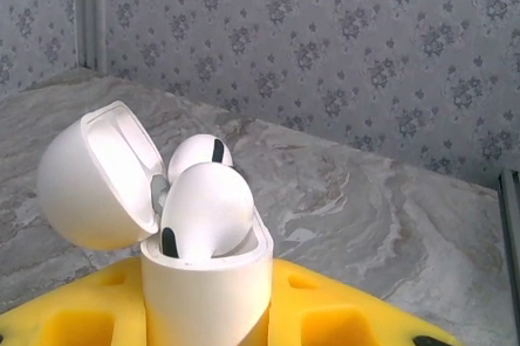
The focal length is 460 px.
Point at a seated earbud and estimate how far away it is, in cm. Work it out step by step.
Position in the image: (207, 214)
Endpoints: (207, 163), (207, 258)
Span in pixels = 258 − 163 = 95 px
True span ≈ 1.5 cm
Distance = focal length × true span ÷ span in pixels = 460 × 1.5 ÷ 95 = 7.3 cm
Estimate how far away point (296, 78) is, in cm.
75.0
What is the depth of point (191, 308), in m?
0.064
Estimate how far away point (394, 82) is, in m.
0.682
